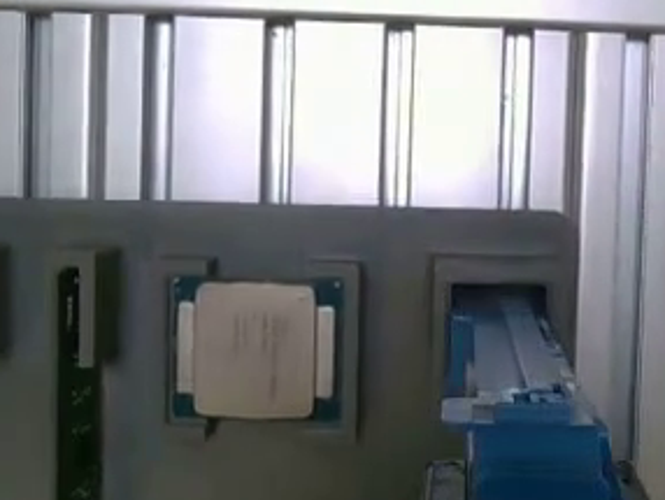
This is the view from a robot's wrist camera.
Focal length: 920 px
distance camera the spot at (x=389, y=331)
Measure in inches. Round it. Roughly 12 inches.
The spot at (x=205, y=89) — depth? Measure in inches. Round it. 12 inches, roughly.
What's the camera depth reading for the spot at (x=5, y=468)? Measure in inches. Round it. 12 inches.
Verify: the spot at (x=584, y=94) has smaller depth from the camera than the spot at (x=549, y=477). nope
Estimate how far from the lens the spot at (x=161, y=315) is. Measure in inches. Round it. 12 inches, roughly.
